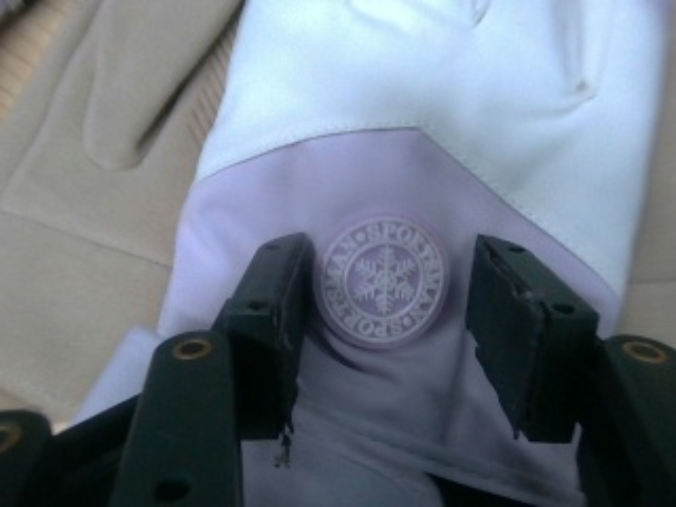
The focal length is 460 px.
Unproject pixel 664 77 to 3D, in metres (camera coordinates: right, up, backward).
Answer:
(0.087, 0.047, -0.120)

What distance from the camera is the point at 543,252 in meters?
0.102

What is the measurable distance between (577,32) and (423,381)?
0.094 meters

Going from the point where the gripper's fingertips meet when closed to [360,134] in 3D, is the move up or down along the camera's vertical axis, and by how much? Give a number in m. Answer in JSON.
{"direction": "up", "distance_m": 0.033}

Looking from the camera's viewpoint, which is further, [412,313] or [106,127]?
[106,127]

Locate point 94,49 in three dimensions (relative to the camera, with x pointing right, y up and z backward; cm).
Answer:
(-8.5, 7.1, -16.0)

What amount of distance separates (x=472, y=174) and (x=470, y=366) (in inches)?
1.71

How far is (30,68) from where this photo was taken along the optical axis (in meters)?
0.162

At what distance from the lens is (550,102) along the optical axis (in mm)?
109

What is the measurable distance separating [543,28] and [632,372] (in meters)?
0.090

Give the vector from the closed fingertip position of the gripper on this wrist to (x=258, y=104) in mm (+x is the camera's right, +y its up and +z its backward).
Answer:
(-30, 43, 0)

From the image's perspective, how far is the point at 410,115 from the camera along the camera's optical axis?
10.7 cm

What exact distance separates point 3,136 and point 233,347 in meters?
0.136

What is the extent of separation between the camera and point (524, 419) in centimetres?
7.4

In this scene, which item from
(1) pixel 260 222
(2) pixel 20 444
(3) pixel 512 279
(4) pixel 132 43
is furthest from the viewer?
(4) pixel 132 43

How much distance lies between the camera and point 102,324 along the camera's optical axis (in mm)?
131

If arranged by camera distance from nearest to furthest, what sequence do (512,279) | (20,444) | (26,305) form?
(20,444) → (512,279) → (26,305)

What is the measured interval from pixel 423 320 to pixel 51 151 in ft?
0.433

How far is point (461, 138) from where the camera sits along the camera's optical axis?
0.107 m

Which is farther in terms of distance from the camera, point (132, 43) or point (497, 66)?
point (132, 43)

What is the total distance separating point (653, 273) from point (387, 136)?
7.3cm

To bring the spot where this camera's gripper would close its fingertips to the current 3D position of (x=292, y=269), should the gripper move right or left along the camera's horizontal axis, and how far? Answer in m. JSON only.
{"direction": "left", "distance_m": 0.019}

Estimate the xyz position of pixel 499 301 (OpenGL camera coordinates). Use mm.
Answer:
(29, -9, -83)

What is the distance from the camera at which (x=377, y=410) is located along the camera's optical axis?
9.7cm

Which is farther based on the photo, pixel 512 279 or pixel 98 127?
pixel 98 127

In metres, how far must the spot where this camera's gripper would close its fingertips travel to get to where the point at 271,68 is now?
0.059

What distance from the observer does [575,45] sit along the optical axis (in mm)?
111
